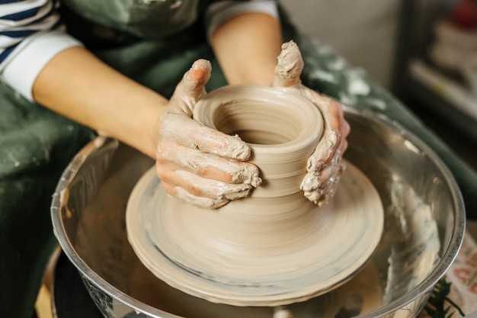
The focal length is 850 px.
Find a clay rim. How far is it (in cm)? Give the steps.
Pixel: (263, 97)
Opposite edges: (200, 100), (322, 127)
Apparent size = √((322 - 200)² + (127 - 100)²) = 125 px
True size ≈ 13.3 cm
Depth = focal length · true size / apparent size = 850 · 13.3 / 125 = 90.4 cm
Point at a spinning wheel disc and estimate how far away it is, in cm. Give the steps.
Pixel: (268, 265)
Opposite edges: (133, 247), (378, 240)
Apparent size = √((378 - 133)² + (247 - 240)²) = 245 px
True size ≈ 26.2 cm
Depth = focal length · true size / apparent size = 850 · 26.2 / 245 = 90.9 cm
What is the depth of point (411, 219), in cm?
103.7
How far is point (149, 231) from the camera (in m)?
0.938
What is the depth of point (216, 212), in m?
0.884
